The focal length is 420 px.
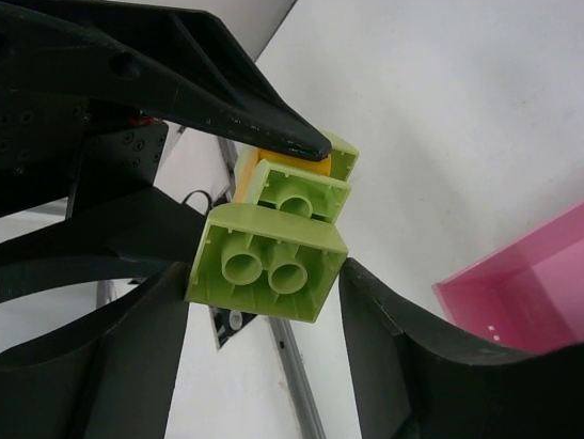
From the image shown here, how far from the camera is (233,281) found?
0.453 feet

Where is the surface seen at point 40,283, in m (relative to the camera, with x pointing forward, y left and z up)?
(0.167, 0.102, -0.026)

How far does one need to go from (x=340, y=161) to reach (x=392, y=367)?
0.391 feet

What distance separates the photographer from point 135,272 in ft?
0.602

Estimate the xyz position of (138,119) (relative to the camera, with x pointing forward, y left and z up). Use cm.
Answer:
(19.4, 7.2, 4.7)

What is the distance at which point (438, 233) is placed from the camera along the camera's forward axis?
1.190 ft

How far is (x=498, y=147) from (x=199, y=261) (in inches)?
11.12

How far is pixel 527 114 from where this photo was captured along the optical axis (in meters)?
0.317

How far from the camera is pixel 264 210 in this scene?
0.489 feet

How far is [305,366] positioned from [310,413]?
48 mm

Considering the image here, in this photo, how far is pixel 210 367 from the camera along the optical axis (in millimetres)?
614

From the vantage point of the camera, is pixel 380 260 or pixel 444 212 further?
pixel 380 260

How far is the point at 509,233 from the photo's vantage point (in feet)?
1.044

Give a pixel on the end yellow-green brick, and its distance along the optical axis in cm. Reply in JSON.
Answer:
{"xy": [267, 264], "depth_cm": 13.8}

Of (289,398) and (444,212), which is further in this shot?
(289,398)

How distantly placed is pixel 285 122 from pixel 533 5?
277 millimetres

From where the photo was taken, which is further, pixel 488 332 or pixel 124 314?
pixel 488 332

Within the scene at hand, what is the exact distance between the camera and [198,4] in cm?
61.3
